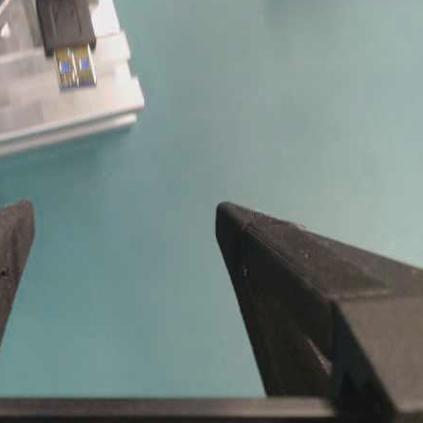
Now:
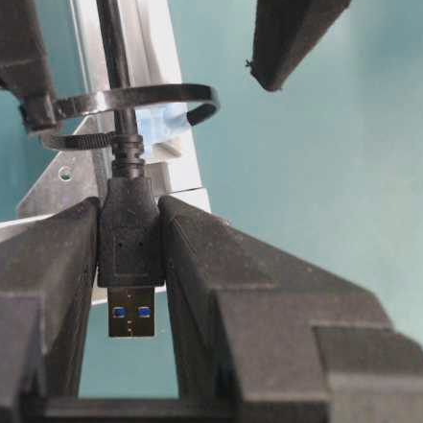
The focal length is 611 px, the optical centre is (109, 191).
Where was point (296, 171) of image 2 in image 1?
[209, 35]
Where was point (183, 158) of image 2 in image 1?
[101, 5]
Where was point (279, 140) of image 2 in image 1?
[192, 11]
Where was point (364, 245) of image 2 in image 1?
[272, 93]
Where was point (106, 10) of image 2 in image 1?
out of view
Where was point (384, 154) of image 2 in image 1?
[283, 19]
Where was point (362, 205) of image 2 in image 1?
[268, 61]
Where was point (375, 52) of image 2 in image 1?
out of view
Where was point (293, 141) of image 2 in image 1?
[204, 11]
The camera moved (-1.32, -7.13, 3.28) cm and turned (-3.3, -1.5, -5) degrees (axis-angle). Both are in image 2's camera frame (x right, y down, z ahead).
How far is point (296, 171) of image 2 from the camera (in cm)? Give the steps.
In image 1: (209, 35)
Lens distortion: small
Corrected for the turn = (209, 35) rotated by (3.3, 1.5, 5) degrees = (242, 6)
Shift in y = 6 - 171 = -165 px
Pixels from centre = 6 - 191 = -185 px
Depth = (focal length × move down - pixels from centre × move ahead) / shift = (611 × (-7.13) - (-185) × 3.28) / (-165) = (-4356.43 - (-606.8)) / (-165) = -3749.63 / (-165) = 22.7 cm
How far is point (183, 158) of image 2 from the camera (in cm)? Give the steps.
In image 1: (101, 5)
Lens distortion: small
Corrected for the turn = (101, 5) rotated by (3.3, 1.5, 5) degrees = (135, -33)
Shift in y = -33 - 158 = -191 px
Pixels from centre = -33 - 191 = -224 px
Depth = (focal length × move down - pixels from centre × move ahead) / shift = (611 × (-7.13) - (-224) × 3.28) / (-191) = (-4356.43 - (-734.72)) / (-191) = -3621.71 / (-191) = 19.0 cm
